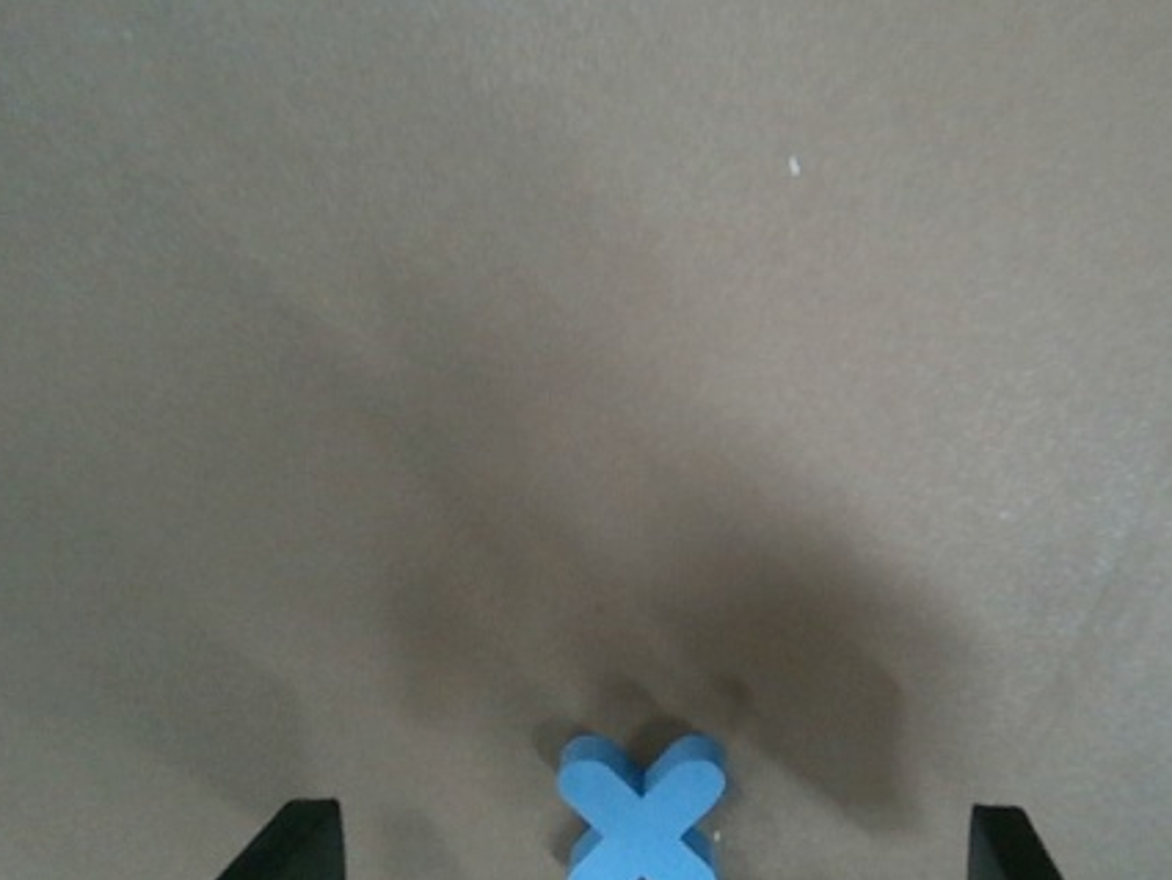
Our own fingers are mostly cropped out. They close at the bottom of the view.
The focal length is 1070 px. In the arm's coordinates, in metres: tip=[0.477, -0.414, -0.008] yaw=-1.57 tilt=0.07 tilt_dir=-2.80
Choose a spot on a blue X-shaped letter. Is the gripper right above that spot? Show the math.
Blue X-shaped letter: pixel (643, 837)
Spot straight below the gripper: (655, 868)
Error right in the image ≈ -0.002 m
Error up in the image ≈ 0.009 m
Image right, in the arm's axes = (cos(yaw), sin(yaw)) = (cos(-1.57), sin(-1.57)) = (0.001, -1.000)
Image up, in the arm's axes = (-sin(yaw), cos(yaw)) = (1.000, 0.001)
Move = error right * image right + error up * image up = -0.002 * (0.001, -1.000) + 0.009 * (1.000, 0.001) = (0.009, 0.002) m
Goal = tip + move = (0.477, -0.414) + (0.009, 0.002) = (0.486, -0.412) m
Distance to move = sqrt(0.009^2 + 0.002^2) = 0.009 m
Lined up (within 0.02 m)? 0.009 < 0.02, so yes
